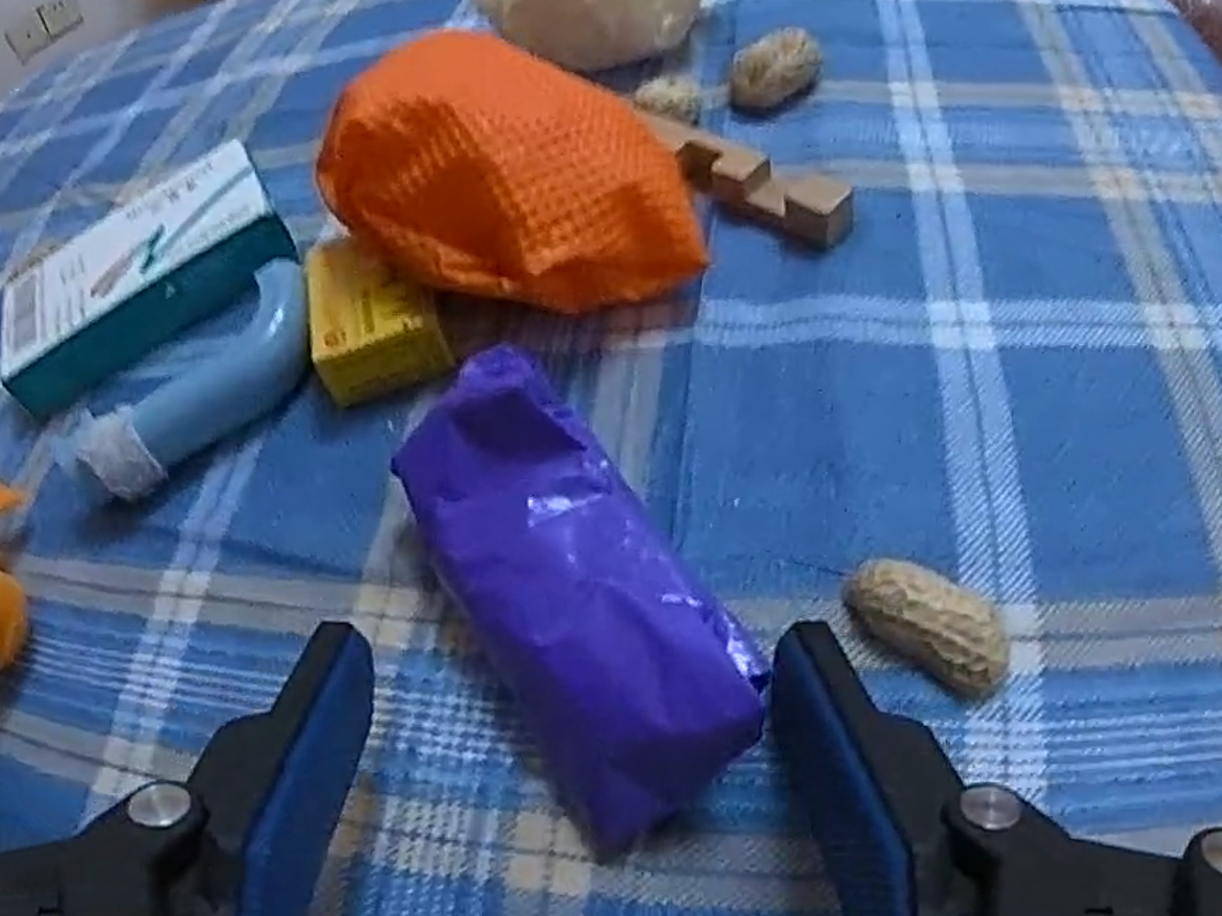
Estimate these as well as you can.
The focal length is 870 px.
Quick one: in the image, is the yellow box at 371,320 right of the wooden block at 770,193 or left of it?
Left

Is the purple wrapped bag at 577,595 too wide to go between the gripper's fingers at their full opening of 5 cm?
No

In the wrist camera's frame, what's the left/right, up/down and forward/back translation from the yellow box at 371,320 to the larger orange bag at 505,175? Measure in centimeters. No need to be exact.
Right 3 cm, up 2 cm and back 2 cm

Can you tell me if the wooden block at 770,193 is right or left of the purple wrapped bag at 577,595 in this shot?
Right

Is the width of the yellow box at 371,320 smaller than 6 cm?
Yes

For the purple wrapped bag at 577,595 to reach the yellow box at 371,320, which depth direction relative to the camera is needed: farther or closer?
Farther

